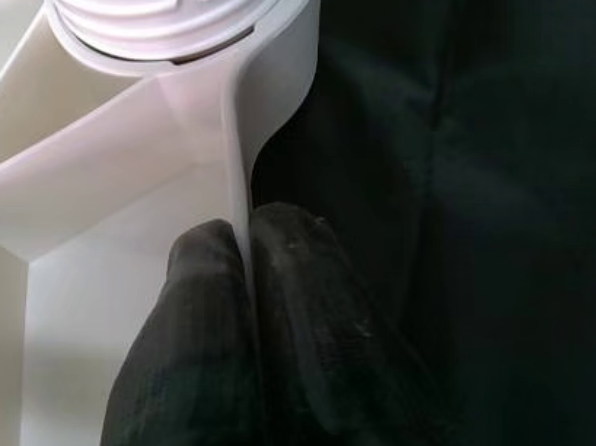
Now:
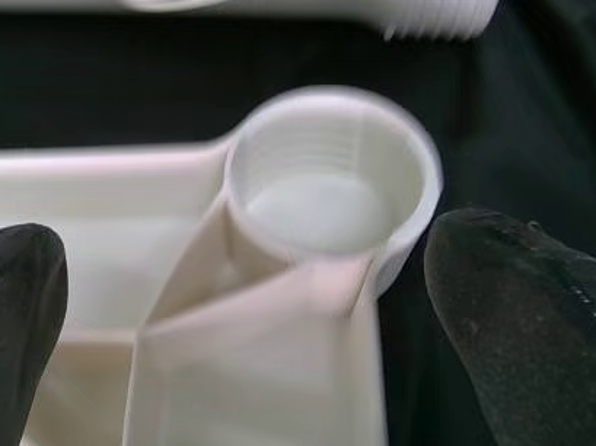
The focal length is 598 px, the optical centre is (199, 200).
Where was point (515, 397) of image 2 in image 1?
on the gripper
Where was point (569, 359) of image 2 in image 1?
on the gripper
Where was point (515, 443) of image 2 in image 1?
on the gripper
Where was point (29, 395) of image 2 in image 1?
on the gripper
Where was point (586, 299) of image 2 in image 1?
on the gripper
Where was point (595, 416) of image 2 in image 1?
on the gripper
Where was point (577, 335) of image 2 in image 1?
on the gripper
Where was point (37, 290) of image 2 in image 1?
on the gripper
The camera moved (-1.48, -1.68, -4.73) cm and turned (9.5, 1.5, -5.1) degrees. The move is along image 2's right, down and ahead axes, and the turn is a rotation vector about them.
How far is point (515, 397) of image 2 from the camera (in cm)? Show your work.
Match in image 1: it moves with the camera, so can't triangulate
Depth by eye ≈ 7.8 cm
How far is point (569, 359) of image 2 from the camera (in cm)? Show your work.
Match in image 1: it moves with the camera, so can't triangulate
Depth by eye ≈ 6.7 cm
